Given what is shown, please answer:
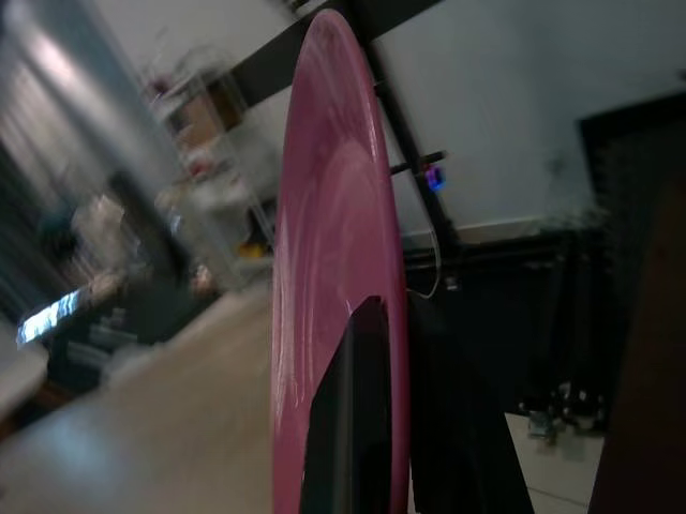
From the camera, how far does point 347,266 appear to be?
0.157 metres

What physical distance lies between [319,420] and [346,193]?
0.099 m

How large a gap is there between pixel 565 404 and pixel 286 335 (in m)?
0.882

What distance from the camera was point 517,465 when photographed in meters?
0.065

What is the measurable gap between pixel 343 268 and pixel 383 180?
3.37 inches

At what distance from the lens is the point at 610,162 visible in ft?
3.683

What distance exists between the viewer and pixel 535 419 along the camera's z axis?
2.999ft

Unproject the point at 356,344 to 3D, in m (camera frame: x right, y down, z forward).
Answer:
(0.002, 0.017, 0.077)

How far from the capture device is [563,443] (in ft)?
2.980

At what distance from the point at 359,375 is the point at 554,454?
1025 millimetres

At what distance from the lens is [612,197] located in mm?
1115

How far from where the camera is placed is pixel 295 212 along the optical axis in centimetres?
20.1

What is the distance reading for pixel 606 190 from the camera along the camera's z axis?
1.131 metres

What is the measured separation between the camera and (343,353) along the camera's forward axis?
77 millimetres

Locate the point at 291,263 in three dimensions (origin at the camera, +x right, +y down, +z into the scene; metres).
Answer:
(-0.025, 0.007, 0.204)

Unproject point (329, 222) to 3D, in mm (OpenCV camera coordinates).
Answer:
(-6, -10, 171)

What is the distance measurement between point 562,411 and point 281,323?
88.1 centimetres
